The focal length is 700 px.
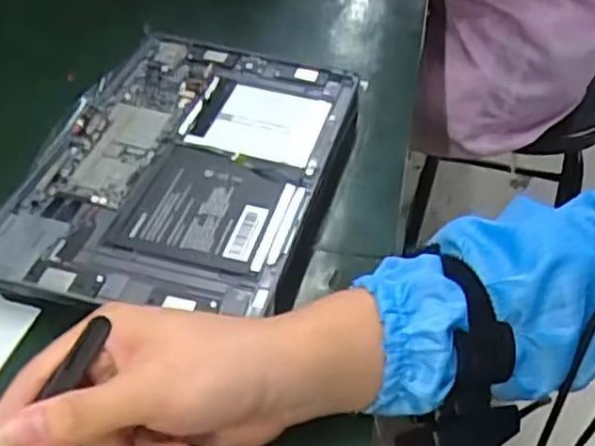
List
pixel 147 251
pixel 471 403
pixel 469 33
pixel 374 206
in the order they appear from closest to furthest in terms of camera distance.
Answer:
pixel 471 403, pixel 147 251, pixel 374 206, pixel 469 33

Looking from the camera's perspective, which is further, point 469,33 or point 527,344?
point 469,33

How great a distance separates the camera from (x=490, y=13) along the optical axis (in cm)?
86.3

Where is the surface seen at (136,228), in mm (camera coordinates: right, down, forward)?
(-93, 3, 419)

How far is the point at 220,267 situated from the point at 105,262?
0.062 m

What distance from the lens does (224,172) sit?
0.451m

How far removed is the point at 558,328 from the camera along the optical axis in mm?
357

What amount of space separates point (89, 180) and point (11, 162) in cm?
10.8

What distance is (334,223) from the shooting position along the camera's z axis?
46.5 centimetres

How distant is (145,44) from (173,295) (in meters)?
0.239

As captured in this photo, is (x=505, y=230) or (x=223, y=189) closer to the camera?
(x=505, y=230)

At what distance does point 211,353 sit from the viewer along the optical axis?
0.997ft

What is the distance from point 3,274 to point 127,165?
0.347ft

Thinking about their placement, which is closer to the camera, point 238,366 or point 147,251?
point 238,366

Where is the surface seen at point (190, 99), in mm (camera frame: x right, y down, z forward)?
(-75, -87, 505)

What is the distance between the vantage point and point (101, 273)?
39.2 cm

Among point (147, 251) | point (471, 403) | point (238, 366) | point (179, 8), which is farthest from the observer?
point (179, 8)

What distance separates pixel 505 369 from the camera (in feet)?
1.182

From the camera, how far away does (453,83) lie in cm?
90.7

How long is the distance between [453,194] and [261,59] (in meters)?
1.087

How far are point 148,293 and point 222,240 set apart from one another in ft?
0.184

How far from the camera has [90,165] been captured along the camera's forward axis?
1.483 ft

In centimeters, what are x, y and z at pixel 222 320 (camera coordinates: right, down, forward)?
(-3.4, 4.5, 32.8)
